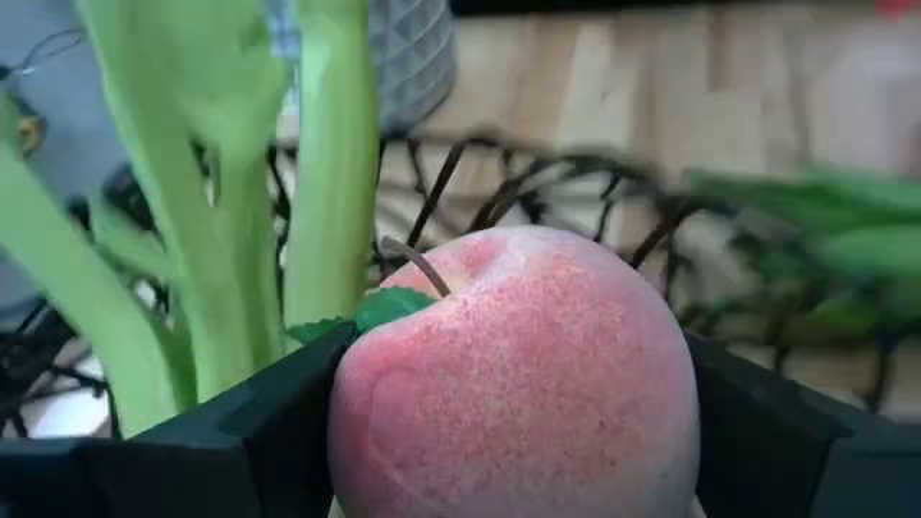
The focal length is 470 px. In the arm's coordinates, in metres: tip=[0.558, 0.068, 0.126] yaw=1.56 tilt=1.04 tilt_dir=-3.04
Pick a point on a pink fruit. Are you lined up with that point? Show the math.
Pink fruit: at (511, 380)
Going straight down, the gripper lands at: (507, 345)
Offset right in the image ≈ 0.002 m
Offset up in the image ≈ -0.023 m
Image right, in the arm's axes = (cos(yaw), sin(yaw)) = (cos(1.56), sin(1.56)) = (0.011, 1.000)
Image up, in the arm's axes = (-sin(yaw), cos(yaw)) = (-1.000, 0.011)
Move = offset right × image right + offset up × image up = 0.002 × (0.011, 1.000) + (-0.023) × (-1.000, 0.011) = (0.023, 0.002) m
Target = tip + move = (0.558, 0.068) + (0.023, 0.002) = (0.581, 0.070) m
Distance to move = √(0.023² + 0.002²) = 0.023 m
Lined up (within 0.02 m)? 0.023 ≥ 0.02, so no
